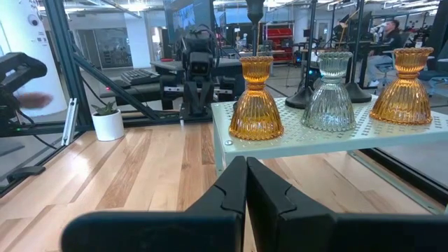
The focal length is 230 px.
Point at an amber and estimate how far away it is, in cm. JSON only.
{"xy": [255, 123], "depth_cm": 26.7}
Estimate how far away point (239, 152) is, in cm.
23.8
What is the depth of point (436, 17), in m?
3.906
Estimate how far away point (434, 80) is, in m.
3.937
